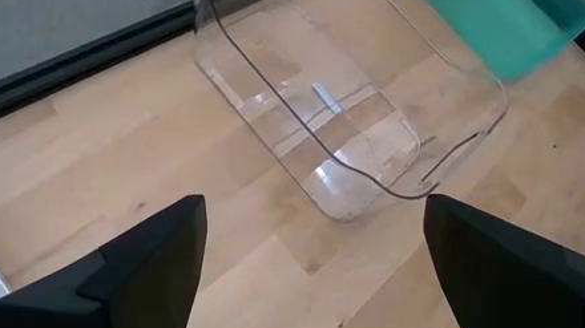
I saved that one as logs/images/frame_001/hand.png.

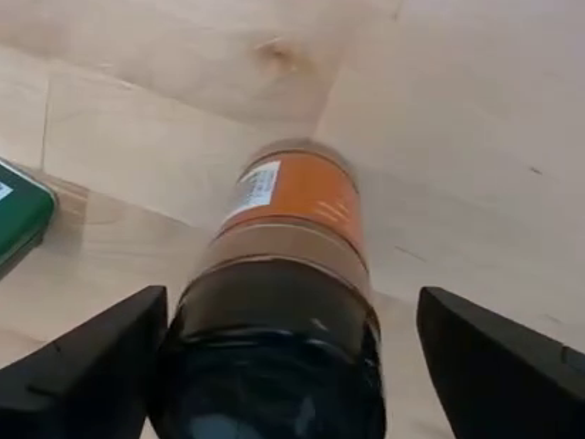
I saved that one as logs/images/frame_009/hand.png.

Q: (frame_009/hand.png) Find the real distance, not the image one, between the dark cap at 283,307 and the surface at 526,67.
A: 4.6 in
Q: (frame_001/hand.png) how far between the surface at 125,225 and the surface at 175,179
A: 2.2 in
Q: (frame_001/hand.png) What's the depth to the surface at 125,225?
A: 13.2 in
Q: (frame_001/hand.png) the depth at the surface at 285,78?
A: 17.2 in
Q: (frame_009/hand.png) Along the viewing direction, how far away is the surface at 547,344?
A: 3.1 in
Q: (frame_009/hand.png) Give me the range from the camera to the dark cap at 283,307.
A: 3.3 in
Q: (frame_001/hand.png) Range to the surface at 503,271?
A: 3.0 in
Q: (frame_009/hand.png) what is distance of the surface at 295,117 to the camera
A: 6.4 in
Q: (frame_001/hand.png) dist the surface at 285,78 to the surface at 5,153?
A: 10.1 in
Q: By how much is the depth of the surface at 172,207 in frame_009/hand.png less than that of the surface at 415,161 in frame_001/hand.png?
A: 10.6 in
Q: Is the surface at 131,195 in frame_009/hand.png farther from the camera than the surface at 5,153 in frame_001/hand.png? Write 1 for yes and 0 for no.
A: 0
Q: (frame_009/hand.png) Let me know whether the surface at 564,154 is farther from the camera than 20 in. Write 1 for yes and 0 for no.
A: 0
